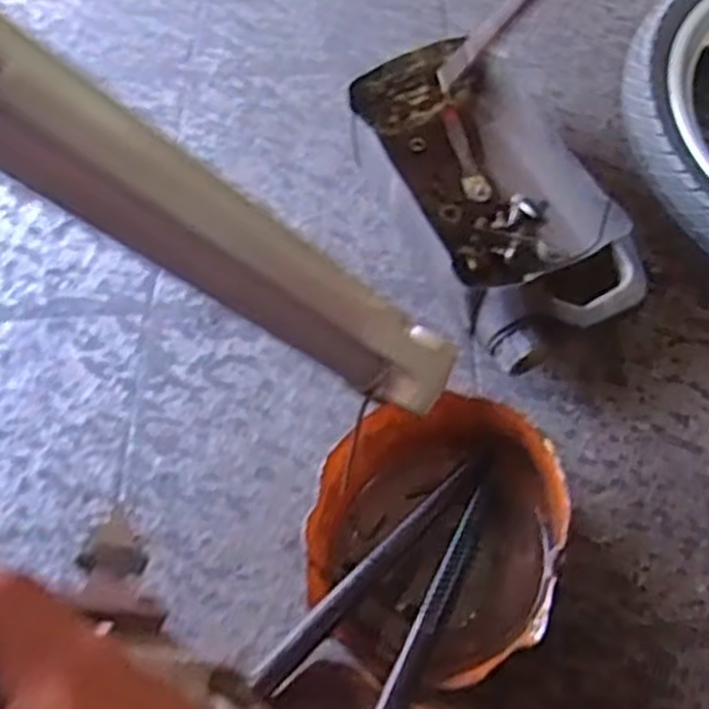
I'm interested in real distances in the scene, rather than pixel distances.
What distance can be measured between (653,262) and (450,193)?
219 mm

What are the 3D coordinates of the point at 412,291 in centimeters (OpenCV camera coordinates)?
(5.7, -6.3, 79.9)

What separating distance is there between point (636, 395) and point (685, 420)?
0.155 feet

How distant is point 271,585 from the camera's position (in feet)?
2.316

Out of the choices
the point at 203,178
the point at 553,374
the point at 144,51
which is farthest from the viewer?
the point at 144,51

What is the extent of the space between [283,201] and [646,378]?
0.398 metres

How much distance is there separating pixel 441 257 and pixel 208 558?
298 mm

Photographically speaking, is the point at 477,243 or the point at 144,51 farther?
the point at 144,51

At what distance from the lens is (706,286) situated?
2.510 feet

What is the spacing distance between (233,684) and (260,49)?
76.9 centimetres

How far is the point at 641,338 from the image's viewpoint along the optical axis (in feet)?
2.481

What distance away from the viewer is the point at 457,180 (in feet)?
2.738

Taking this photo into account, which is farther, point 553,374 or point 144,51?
point 144,51

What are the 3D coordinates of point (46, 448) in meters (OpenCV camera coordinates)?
(-0.249, 0.068, 0.772)

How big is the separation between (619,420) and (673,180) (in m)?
0.239

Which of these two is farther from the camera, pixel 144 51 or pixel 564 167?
pixel 144 51

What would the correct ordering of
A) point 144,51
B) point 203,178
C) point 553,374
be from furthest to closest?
point 144,51, point 553,374, point 203,178

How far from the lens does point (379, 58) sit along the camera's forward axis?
0.932 metres

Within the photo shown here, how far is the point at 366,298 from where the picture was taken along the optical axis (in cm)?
31.3

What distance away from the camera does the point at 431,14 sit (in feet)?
3.136

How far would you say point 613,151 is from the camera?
33.11 inches

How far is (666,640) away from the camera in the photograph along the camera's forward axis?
2.147 ft

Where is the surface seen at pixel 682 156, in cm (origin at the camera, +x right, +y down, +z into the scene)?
(32.1, -19.2, 75.3)
